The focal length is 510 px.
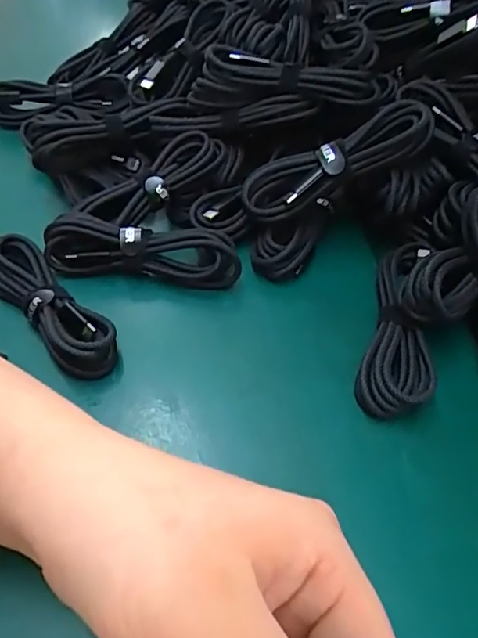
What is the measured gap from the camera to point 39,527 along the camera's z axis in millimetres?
131

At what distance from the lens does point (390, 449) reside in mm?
249

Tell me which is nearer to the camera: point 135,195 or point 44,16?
point 135,195

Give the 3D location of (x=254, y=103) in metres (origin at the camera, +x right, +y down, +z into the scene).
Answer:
(0.010, -0.142, 0.333)

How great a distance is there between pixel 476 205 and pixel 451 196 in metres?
0.038

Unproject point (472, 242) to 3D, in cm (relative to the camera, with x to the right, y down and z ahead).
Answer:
(12.2, -4.0, 26.3)

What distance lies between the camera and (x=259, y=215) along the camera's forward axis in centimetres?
30.2

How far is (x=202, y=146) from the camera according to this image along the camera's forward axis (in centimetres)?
32.9

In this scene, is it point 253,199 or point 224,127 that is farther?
point 224,127

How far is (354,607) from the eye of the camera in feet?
0.425

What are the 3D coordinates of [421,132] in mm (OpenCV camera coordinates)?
(101, -103, 280)

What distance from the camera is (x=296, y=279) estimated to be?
1.028 ft

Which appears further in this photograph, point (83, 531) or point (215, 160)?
point (215, 160)

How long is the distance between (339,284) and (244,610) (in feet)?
0.735

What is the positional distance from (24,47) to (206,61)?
0.568 m

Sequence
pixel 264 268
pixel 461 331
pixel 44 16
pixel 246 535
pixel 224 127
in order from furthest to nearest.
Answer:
pixel 44 16 > pixel 224 127 > pixel 264 268 > pixel 461 331 > pixel 246 535

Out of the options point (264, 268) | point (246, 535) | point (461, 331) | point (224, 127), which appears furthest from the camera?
point (224, 127)

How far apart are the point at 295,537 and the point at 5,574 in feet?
0.500

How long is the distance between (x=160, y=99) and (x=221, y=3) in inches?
4.31

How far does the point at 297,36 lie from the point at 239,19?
4.8cm

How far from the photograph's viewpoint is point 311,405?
267 mm

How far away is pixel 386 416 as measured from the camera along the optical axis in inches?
9.99

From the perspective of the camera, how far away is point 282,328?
0.973 ft
